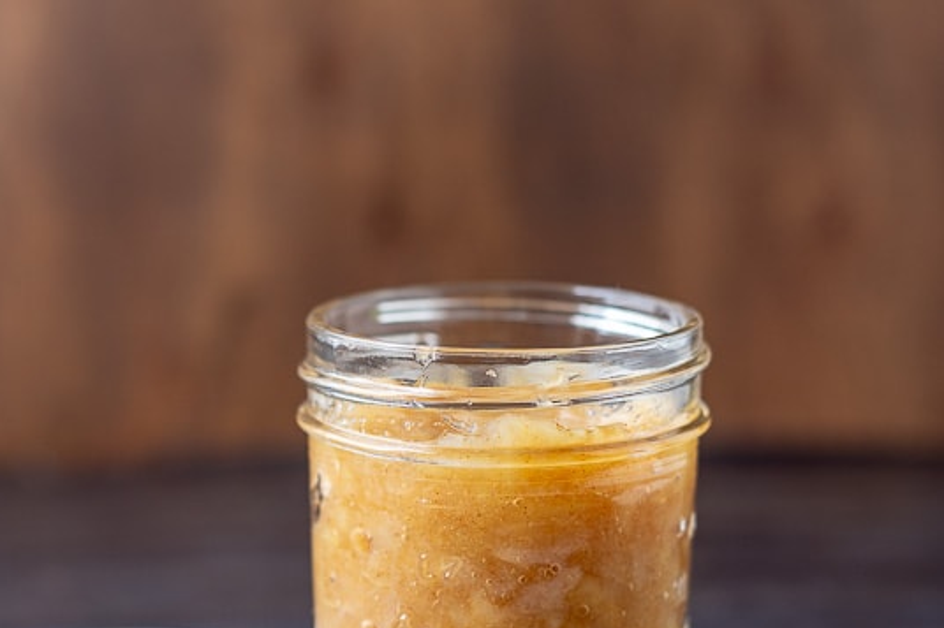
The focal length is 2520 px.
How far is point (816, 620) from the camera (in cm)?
58.0
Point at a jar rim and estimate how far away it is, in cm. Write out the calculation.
Pixel: (508, 363)
Opposite edges: (307, 345), (701, 338)
Span in pixels = √((701 − 307)² + (345 − 338)²) = 394 px
True span ≈ 6.6 cm
Distance = focal length × true span ÷ span in pixels = 2520 × 6.6 ÷ 394 = 42.2 cm
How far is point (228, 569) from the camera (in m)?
0.635
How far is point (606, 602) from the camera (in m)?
0.409
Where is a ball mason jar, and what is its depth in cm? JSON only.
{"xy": [499, 584], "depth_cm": 40.4}
